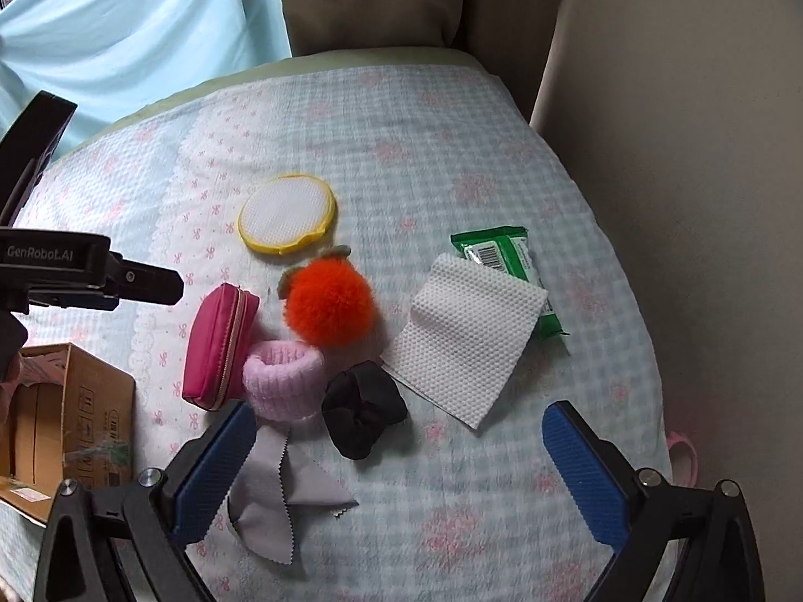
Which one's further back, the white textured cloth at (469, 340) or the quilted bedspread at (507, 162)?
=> The quilted bedspread.
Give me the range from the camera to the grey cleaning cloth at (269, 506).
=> 21.1 centimeters.
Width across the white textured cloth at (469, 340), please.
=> 9.7 centimeters.
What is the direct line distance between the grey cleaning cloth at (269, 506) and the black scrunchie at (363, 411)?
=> 10.7 centimeters.
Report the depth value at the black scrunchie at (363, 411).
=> 23.2 centimeters.
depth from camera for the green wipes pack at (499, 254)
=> 28.5 centimeters.
